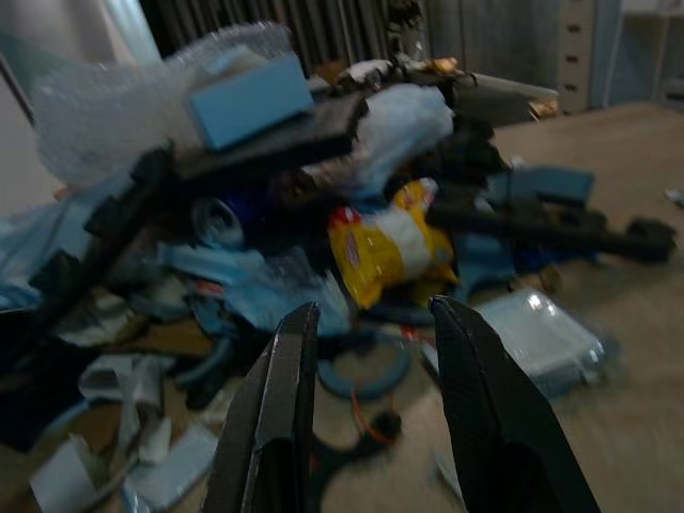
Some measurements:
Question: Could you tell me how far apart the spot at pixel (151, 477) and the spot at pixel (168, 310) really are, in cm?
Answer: roughly 13.3 cm

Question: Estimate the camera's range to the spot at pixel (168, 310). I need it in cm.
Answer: roughly 35.3 cm

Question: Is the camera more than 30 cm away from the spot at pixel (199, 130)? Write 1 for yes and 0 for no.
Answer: 1

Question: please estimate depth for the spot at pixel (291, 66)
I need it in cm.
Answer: roughly 36.8 cm

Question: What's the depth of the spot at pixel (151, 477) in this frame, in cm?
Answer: roughly 25.2 cm

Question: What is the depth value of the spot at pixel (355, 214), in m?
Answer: roughly 0.299 m

